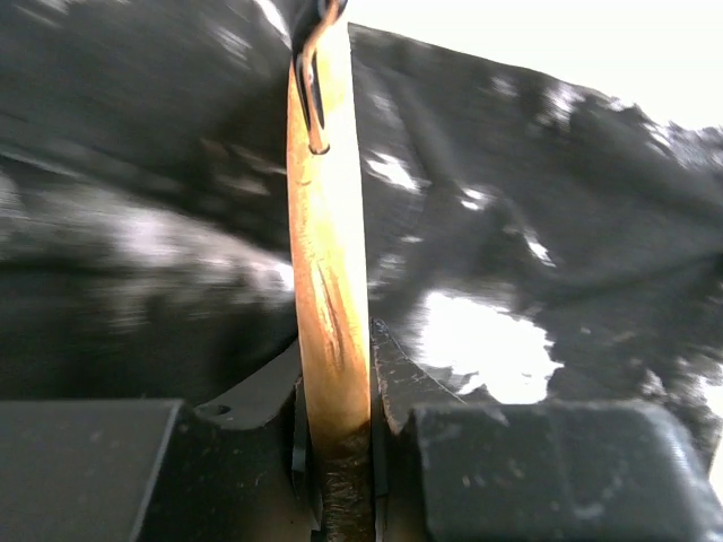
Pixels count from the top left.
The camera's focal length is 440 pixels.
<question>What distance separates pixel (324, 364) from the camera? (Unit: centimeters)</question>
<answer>7.9 centimetres</answer>
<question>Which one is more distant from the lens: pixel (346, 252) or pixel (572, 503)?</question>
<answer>Pixel (346, 252)</answer>
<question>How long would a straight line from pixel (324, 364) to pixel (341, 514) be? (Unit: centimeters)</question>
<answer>3.2 centimetres</answer>
